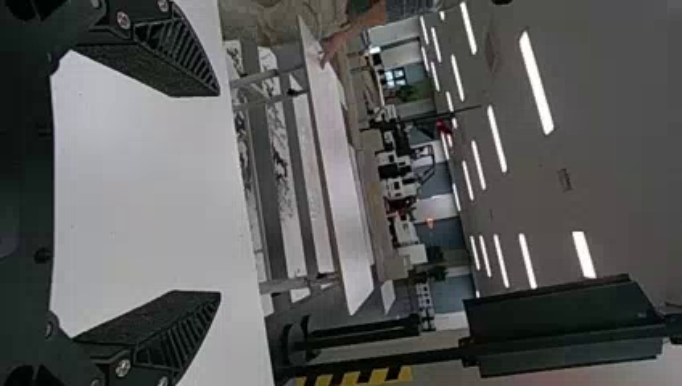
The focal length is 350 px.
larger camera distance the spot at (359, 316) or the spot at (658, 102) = spot at (359, 316)
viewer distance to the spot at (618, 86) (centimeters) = 267
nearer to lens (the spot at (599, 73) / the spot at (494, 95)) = spot at (599, 73)
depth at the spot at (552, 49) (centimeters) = 366
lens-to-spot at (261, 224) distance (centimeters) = 238
